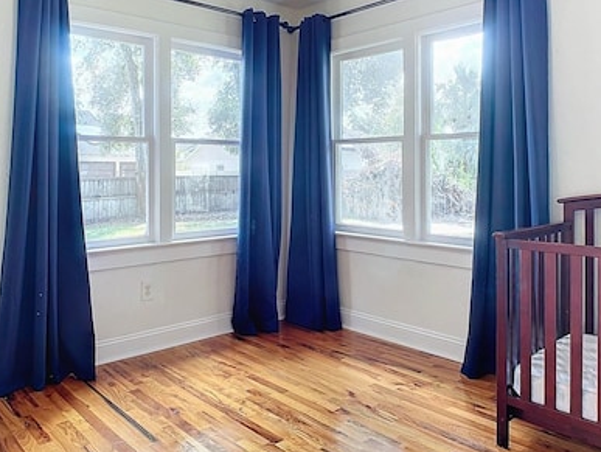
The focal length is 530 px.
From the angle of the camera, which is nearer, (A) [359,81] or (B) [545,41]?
(B) [545,41]

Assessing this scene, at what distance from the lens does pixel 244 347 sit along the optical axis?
11.8 ft

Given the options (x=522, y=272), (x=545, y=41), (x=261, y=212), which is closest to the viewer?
(x=522, y=272)

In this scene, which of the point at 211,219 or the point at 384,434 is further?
the point at 211,219

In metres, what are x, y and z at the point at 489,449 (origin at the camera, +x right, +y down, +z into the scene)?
(0.78, 0.91, 2.30)

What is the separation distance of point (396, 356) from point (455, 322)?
0.42 m

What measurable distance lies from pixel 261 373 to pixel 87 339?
3.28 ft

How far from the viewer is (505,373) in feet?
7.57

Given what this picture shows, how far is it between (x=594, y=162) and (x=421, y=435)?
5.15ft

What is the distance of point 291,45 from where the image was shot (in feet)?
13.4

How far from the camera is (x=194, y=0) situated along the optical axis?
347cm

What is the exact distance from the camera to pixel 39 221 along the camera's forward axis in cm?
280

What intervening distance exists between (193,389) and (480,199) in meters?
1.88

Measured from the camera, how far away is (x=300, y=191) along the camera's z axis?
156 inches

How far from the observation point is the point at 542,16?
8.84 feet

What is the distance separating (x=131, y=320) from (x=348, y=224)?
1.65 meters

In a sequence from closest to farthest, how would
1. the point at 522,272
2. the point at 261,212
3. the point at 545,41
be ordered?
the point at 522,272 < the point at 545,41 < the point at 261,212

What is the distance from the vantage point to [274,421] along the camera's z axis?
2.54 meters

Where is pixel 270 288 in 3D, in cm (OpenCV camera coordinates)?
(-21, 43, 386)

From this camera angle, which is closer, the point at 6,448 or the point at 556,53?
the point at 6,448

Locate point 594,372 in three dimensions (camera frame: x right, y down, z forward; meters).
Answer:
(1.18, 0.58, 2.21)

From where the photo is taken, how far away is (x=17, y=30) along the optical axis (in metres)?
2.74

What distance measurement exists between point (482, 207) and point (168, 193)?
6.51ft
